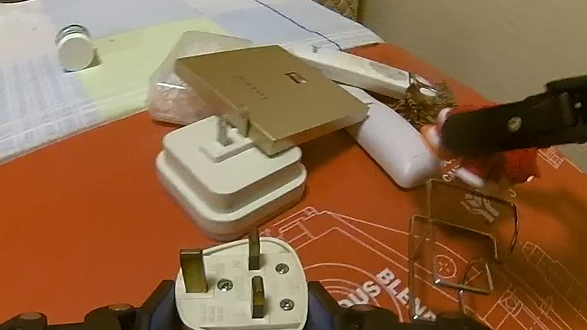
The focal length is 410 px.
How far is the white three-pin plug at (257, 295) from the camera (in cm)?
14.5
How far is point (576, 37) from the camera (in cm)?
53.5
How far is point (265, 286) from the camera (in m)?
0.14
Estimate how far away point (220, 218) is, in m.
0.19
